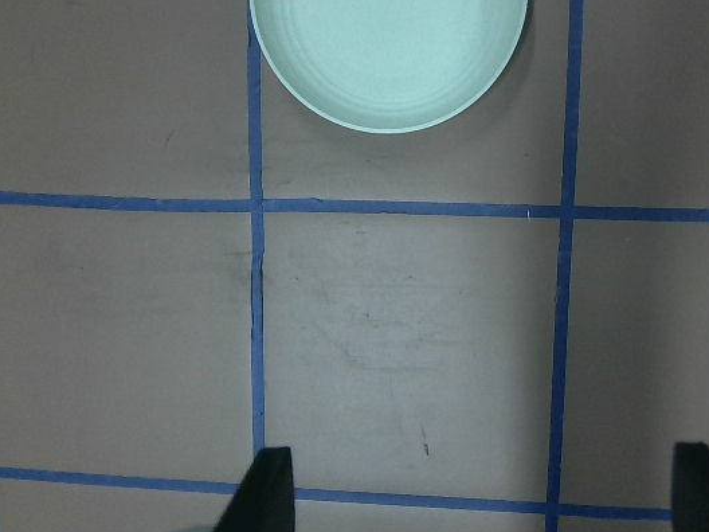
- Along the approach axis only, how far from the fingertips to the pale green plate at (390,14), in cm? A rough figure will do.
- Roughly 32 centimeters.
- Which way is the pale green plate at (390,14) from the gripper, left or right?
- left
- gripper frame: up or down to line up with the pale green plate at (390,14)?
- Up.
